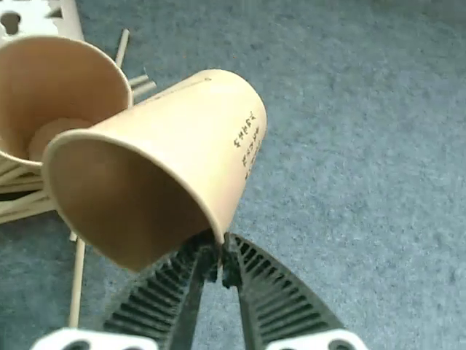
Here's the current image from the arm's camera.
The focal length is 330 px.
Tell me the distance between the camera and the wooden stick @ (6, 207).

It's 9.0 in away.

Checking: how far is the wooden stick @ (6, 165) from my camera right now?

It's 9.2 in away.

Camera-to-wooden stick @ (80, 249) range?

The depth is 9.3 in.

